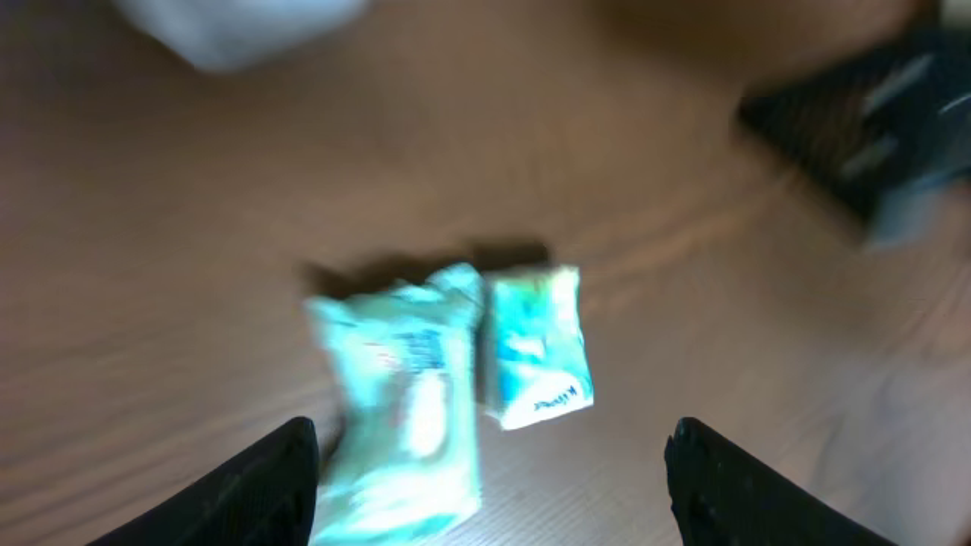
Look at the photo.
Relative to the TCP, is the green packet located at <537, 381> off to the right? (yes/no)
Yes.
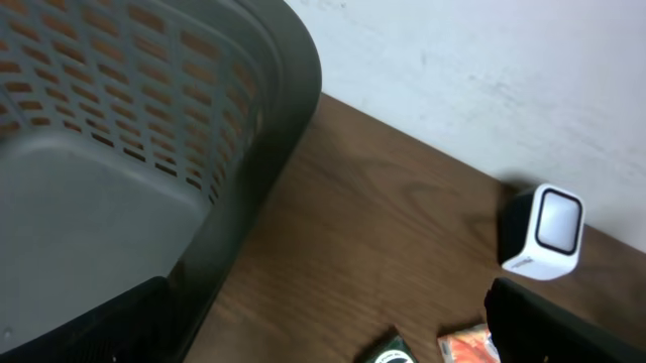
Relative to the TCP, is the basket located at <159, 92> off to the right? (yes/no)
No.
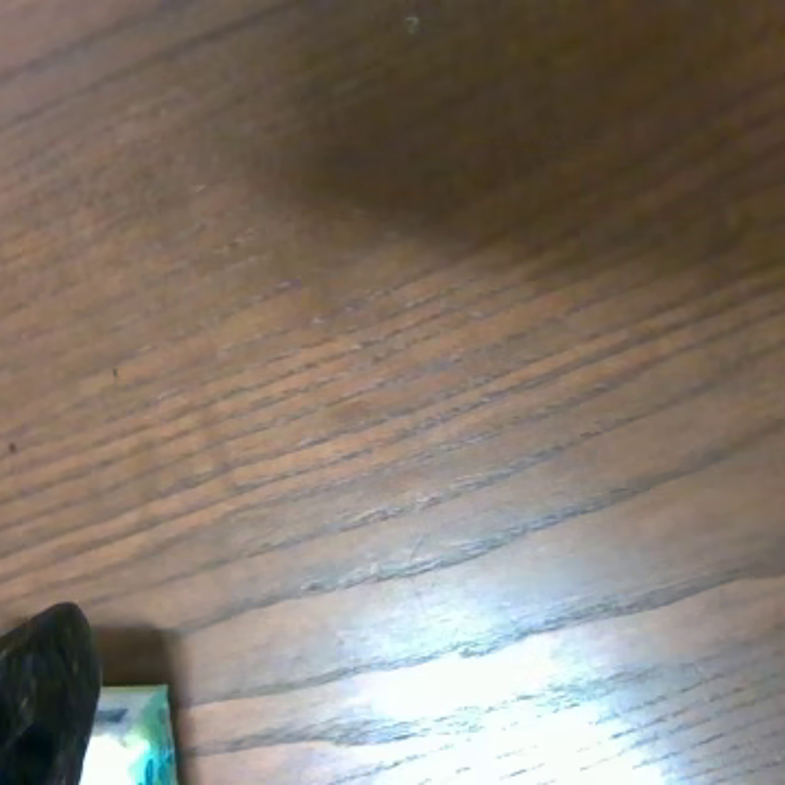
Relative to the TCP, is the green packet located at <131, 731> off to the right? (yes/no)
No.
